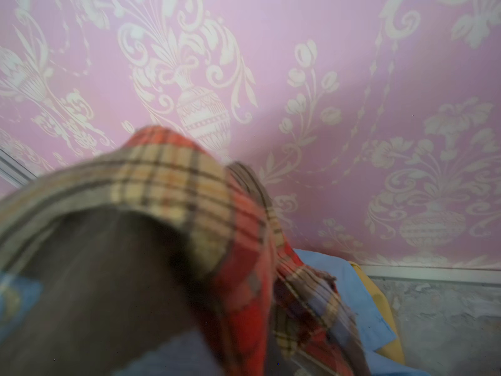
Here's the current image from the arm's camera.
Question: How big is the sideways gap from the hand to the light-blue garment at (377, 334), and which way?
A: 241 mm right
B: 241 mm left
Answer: A

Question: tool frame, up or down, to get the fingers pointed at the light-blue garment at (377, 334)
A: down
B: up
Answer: A

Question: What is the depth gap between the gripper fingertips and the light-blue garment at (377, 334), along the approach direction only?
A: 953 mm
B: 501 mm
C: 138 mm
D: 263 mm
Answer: C

